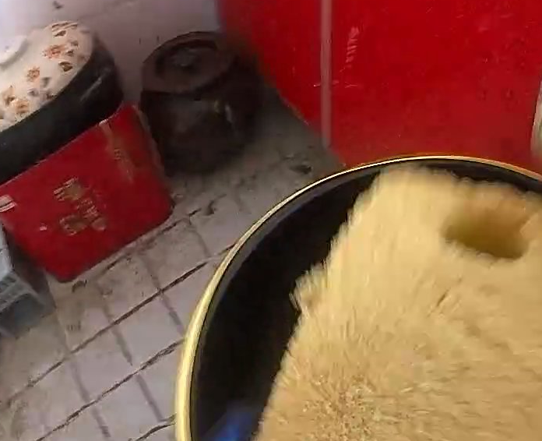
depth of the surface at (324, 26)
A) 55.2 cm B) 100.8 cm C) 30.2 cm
A

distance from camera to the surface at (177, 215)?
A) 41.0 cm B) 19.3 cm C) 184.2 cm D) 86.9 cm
D

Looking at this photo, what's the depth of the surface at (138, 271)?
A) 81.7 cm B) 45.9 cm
A

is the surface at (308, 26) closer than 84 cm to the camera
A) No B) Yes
B

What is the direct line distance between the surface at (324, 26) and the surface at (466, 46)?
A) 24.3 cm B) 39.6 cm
A

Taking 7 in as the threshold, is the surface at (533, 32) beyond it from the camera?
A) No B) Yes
B

